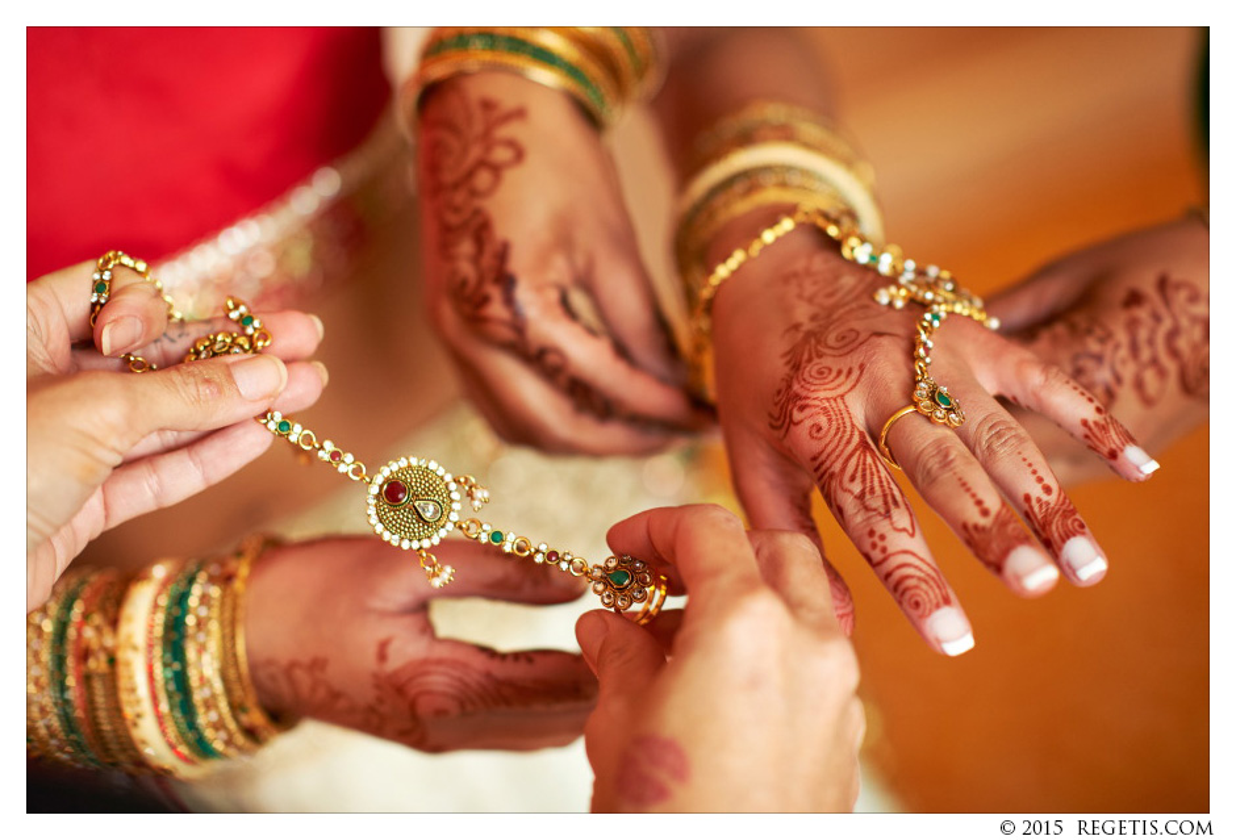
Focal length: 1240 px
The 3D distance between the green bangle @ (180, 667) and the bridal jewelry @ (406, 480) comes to 103 mm.
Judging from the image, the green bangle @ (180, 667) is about 60 mm long.
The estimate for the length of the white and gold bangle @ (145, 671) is 63 mm.
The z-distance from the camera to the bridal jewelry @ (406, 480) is 383 mm.
